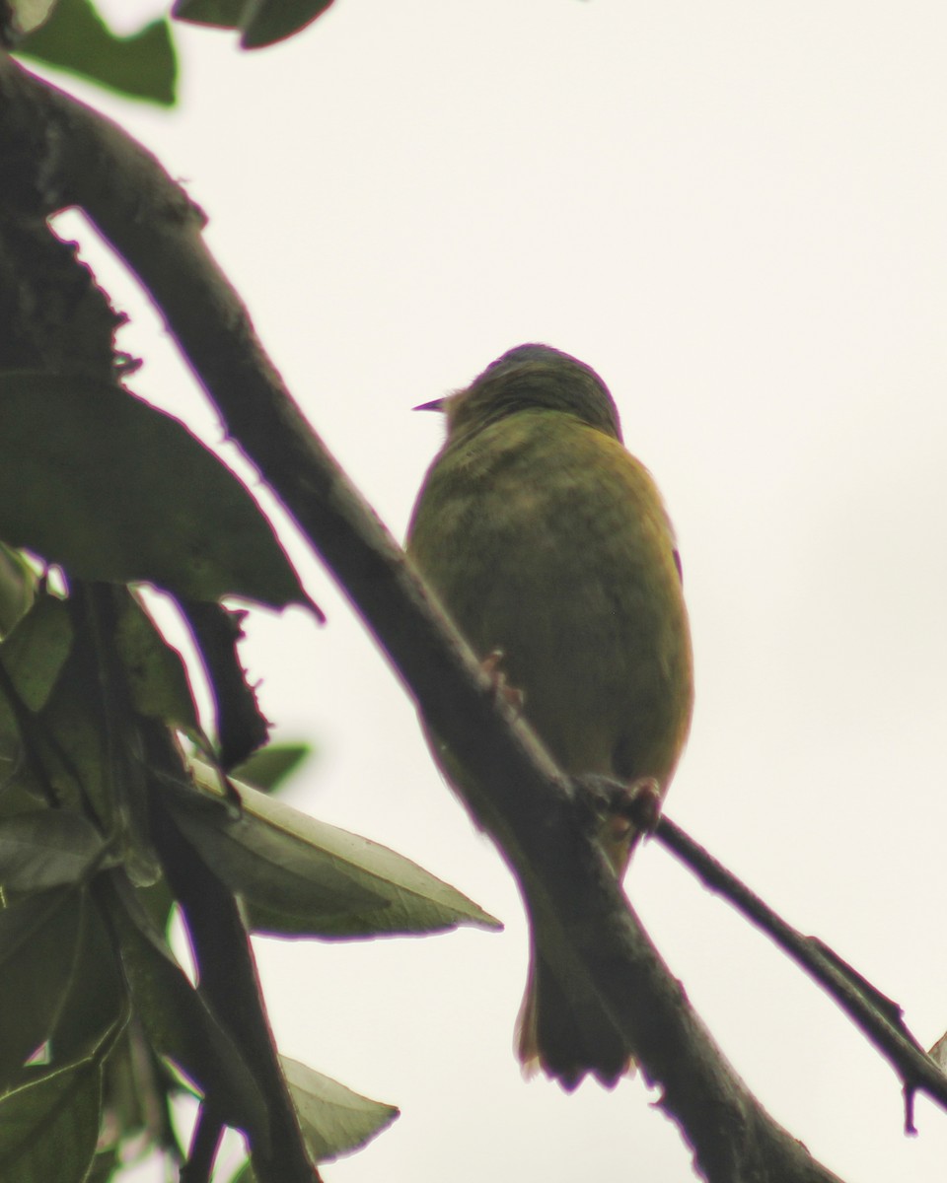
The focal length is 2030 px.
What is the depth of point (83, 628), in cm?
21.1
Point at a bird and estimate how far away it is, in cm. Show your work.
Position in the image: (560, 616)
Edge pixels: (531, 344), (614, 1083)
Size in pixels = sqrt((614 - 531)**2 + (1083 - 344)**2) = 744 px
Actual size ~ 12.8 cm
Distance = focal length * actual size / size in pixels = 2030 * 12.8 / 744 = 34.9 cm
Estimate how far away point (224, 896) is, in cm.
21.3
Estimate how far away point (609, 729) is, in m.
0.351
